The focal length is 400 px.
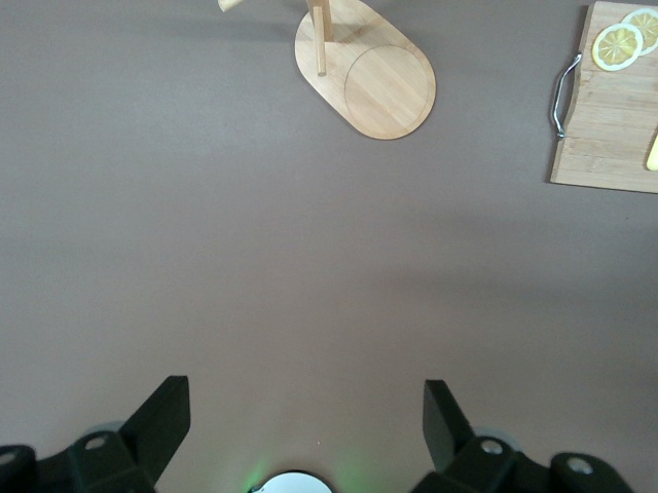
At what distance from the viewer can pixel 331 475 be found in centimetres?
72.1

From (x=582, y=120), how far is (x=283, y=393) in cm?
62.7

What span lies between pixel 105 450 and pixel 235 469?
727 mm

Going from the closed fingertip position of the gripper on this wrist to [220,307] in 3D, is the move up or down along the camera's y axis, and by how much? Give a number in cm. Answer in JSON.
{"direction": "down", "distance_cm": 3.1}

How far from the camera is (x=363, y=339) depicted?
659 millimetres

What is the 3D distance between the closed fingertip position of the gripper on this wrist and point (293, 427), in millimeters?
596

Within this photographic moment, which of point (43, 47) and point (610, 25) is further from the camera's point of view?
point (43, 47)

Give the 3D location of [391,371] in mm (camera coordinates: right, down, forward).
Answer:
(99, 203, 670)

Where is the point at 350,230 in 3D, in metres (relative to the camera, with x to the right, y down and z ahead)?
(0.028, -0.032, 0.620)

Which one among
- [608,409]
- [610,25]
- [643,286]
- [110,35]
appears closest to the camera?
[610,25]

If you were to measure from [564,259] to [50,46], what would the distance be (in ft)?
2.733

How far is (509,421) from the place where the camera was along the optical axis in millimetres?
682

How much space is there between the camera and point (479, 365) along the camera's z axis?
0.661 metres

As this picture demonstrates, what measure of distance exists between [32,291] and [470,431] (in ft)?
2.530

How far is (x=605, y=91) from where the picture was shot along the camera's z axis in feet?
1.789

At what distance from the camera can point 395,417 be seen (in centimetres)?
68.9

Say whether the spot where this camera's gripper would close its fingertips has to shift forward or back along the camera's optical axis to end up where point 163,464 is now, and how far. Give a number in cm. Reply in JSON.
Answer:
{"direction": "back", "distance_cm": 3.7}

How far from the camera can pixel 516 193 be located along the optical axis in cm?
59.7

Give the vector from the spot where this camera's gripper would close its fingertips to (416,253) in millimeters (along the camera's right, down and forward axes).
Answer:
(143, -59, 459)

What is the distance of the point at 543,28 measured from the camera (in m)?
0.546

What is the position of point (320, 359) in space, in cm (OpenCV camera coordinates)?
(-2.0, 18.4, 67.0)

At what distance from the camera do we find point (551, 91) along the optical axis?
563 mm

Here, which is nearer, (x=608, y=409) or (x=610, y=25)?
(x=610, y=25)

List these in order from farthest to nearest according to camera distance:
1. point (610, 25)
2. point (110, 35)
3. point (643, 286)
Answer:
point (643, 286) → point (110, 35) → point (610, 25)

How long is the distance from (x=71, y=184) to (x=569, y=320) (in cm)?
82.0

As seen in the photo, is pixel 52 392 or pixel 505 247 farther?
pixel 52 392

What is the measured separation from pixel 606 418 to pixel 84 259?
2.995 ft
